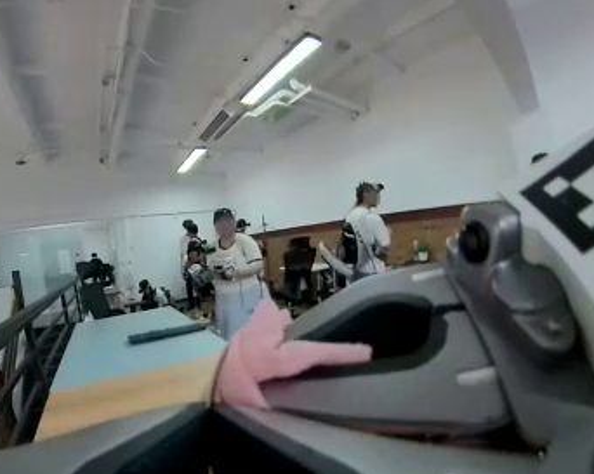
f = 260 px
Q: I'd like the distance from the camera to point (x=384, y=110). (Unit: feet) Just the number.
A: 11.5
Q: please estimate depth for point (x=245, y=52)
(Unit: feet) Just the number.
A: 9.7
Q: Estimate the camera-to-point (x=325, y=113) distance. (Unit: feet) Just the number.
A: 12.2
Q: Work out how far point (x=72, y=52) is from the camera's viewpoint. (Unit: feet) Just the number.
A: 6.5
